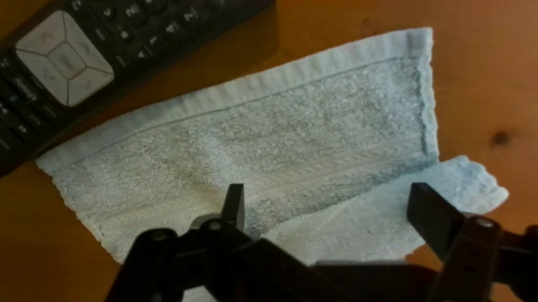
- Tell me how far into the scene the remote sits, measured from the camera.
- Measured from the camera, the remote is 13.4 centimetres away.
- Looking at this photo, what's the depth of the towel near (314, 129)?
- The depth of the towel near (314, 129) is 17.6 centimetres.
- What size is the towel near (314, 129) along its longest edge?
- The overall length of the towel near (314, 129) works out to 23.4 centimetres.
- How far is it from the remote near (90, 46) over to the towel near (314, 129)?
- A string stretched from the remote near (90, 46) to the towel near (314, 129) would measure 11.6 centimetres.
